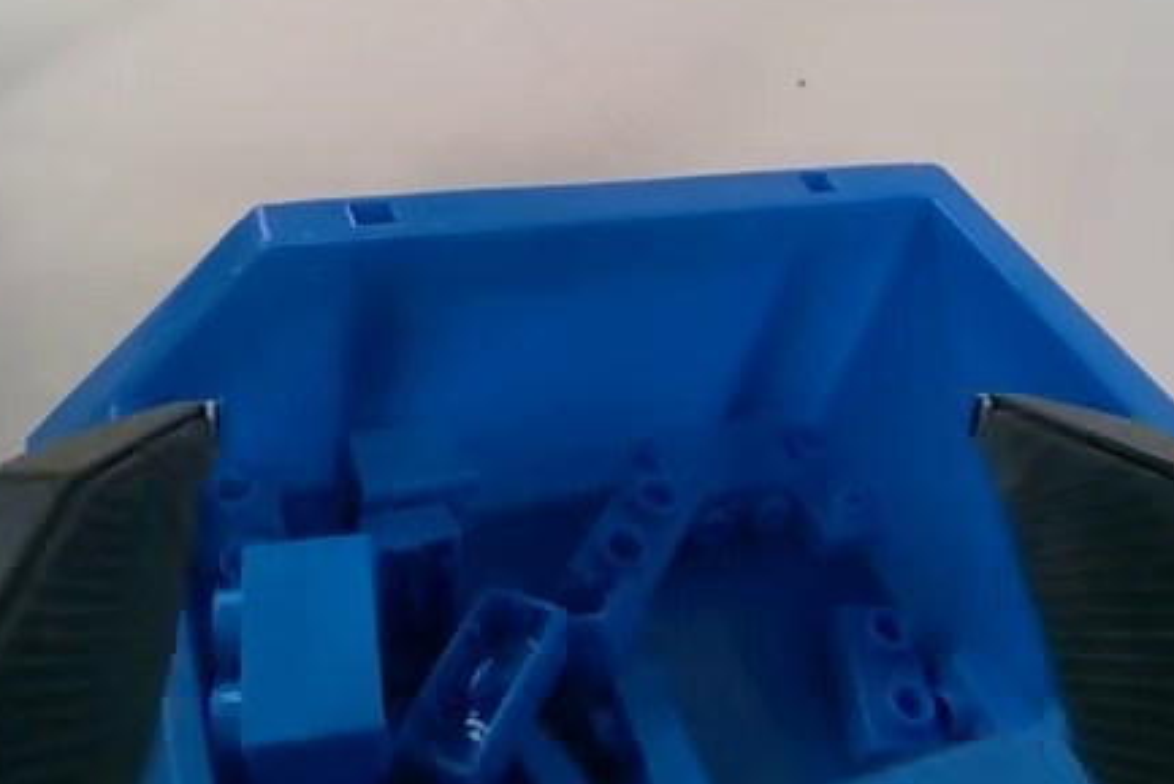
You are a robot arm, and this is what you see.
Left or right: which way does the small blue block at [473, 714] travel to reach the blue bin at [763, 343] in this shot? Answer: Right
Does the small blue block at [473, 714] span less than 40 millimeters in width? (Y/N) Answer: Y
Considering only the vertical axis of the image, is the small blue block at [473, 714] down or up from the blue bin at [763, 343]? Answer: Down
